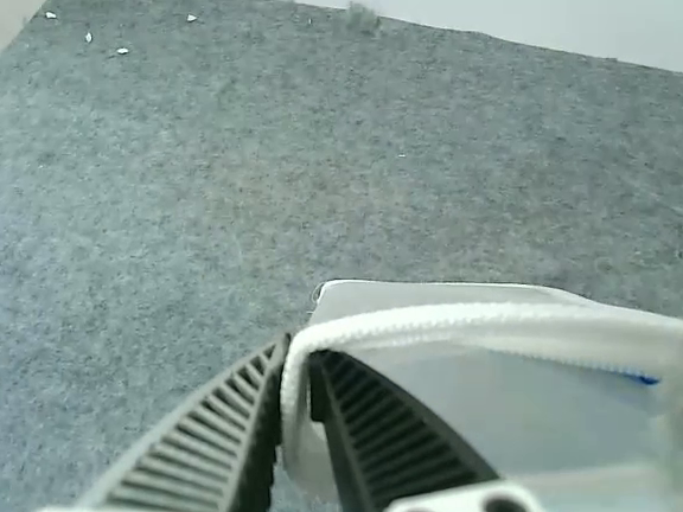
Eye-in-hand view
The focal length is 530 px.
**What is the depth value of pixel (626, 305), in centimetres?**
30.6

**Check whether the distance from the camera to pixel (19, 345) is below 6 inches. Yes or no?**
No.

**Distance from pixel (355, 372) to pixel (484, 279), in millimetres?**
220

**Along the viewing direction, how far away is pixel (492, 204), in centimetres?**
34.9

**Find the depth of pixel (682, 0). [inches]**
15.8

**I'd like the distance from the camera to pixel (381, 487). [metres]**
0.083

